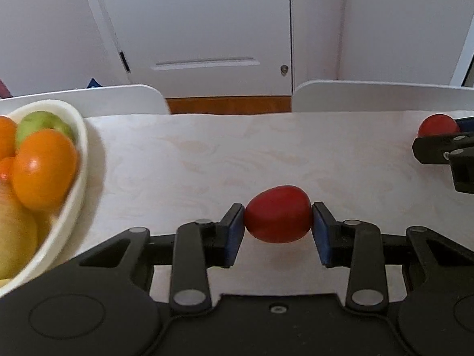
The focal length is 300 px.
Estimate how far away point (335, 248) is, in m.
0.100
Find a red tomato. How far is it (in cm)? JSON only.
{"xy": [277, 215], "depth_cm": 14.1}
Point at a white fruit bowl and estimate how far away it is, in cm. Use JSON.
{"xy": [70, 209], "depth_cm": 16.0}
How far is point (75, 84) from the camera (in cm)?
97.1
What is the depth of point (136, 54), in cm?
120.6
